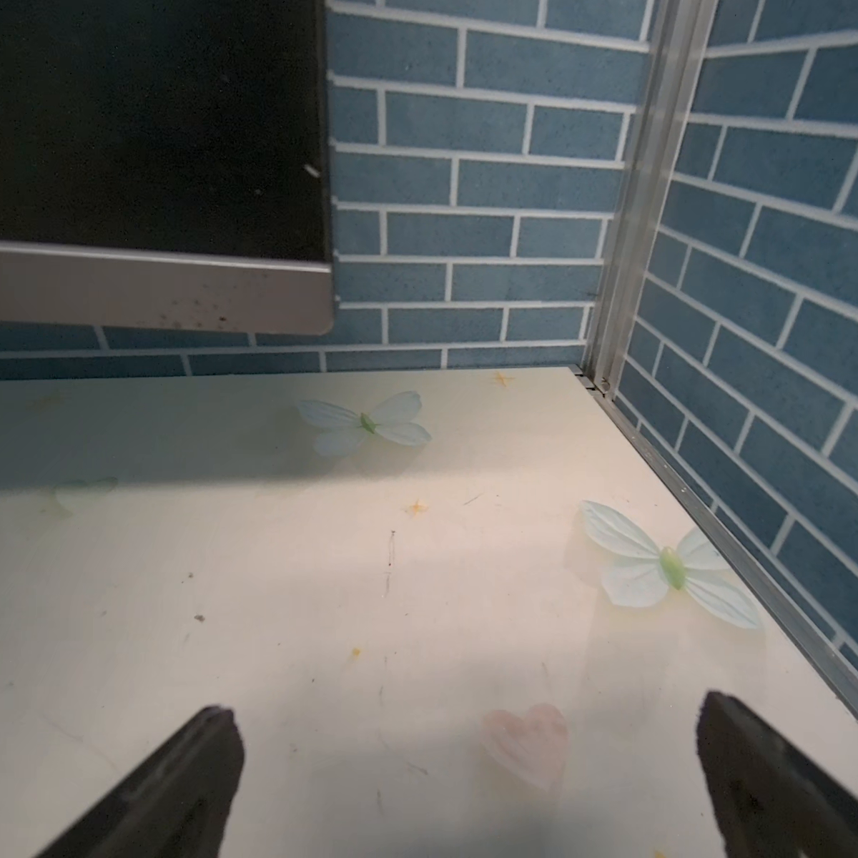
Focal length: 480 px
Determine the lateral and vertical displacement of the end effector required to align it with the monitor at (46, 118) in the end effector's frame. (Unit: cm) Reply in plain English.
Translate 8.6 cm left and 9.9 cm up.
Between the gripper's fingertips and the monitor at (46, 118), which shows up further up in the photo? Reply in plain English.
The monitor at (46, 118) is further up in the photo.
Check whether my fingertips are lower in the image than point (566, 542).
Yes.
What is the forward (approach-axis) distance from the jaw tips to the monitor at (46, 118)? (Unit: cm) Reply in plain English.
5.4 cm forward.
